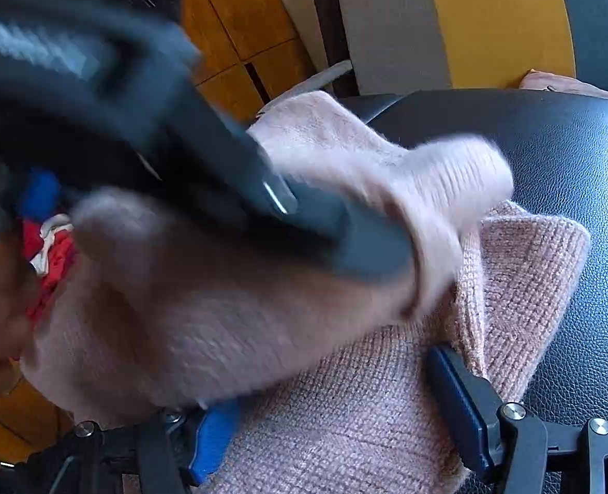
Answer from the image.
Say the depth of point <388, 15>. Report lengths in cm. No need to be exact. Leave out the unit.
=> 80
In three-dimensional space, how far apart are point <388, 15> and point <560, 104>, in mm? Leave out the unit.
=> 825
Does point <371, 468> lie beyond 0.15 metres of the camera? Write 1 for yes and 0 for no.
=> 0
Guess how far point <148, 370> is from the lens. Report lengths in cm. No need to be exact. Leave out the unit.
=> 8
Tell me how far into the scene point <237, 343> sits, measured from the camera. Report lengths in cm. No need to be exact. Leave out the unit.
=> 8
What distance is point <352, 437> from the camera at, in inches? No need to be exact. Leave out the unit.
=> 3
